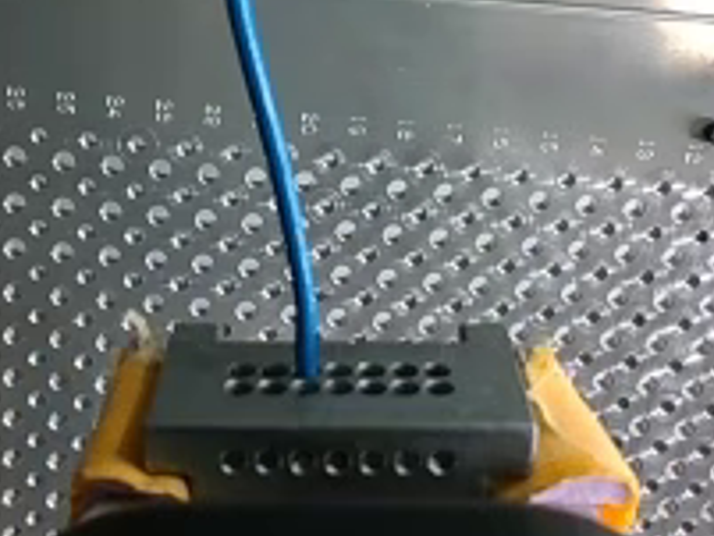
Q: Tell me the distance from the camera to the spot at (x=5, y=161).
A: 17.2 inches
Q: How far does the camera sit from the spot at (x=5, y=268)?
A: 17.8 inches
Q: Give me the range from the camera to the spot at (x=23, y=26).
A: 16.5 inches
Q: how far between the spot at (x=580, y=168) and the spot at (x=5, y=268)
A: 9.7 inches
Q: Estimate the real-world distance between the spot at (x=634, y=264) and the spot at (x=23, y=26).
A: 10.7 inches
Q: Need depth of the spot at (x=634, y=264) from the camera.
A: 18.2 inches
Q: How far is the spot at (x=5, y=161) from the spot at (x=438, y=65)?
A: 7.2 inches
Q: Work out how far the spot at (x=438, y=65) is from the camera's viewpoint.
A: 17.0 inches
